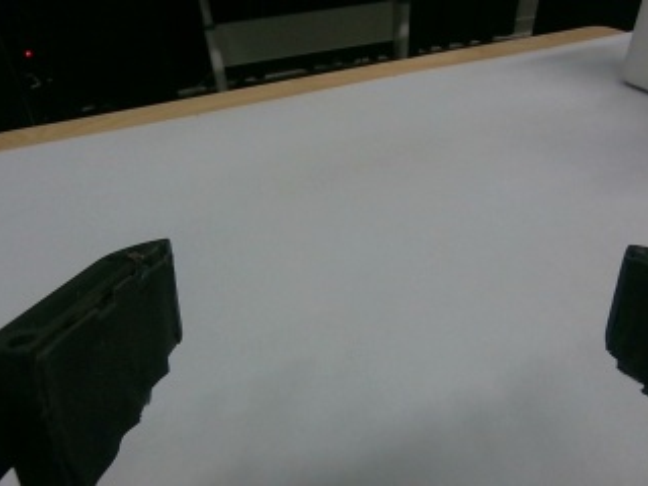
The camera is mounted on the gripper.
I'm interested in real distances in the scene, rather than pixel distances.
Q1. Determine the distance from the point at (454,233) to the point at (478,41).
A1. 102.6 in

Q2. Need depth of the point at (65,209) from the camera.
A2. Its depth is about 11.6 in.

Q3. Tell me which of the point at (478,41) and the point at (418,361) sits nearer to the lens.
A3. It's the point at (418,361).

